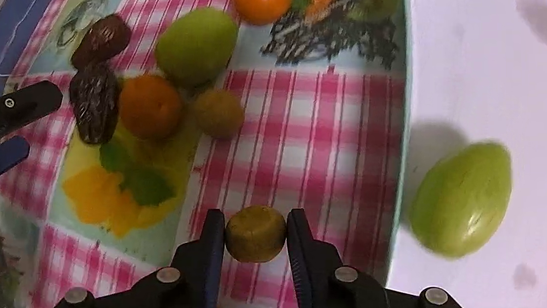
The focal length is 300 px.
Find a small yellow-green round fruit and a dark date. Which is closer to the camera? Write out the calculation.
Small yellow-green round fruit: at (254, 234), depth ≈ 10.9 cm
Dark date: at (93, 87), depth ≈ 17.3 cm
Depths: 10.9 < 17.3
Closer to the camera: small yellow-green round fruit
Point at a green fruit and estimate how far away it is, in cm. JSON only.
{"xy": [460, 203], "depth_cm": 8.6}
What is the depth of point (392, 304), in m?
0.069
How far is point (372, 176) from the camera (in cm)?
13.3
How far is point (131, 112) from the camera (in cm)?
15.2
